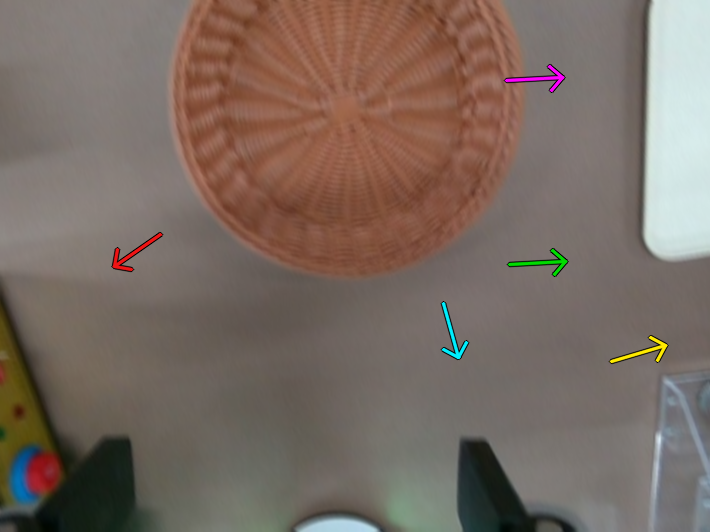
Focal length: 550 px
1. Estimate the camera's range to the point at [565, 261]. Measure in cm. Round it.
Maybe 57 cm.
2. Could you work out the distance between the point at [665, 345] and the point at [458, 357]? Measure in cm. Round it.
It's about 23 cm.
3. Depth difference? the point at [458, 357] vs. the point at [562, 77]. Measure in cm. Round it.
I'd say 10 cm.
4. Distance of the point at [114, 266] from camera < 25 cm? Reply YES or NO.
NO
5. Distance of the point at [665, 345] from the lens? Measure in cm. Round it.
61 cm, roughly.
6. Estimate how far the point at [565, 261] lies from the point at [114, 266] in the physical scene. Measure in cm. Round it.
About 46 cm.
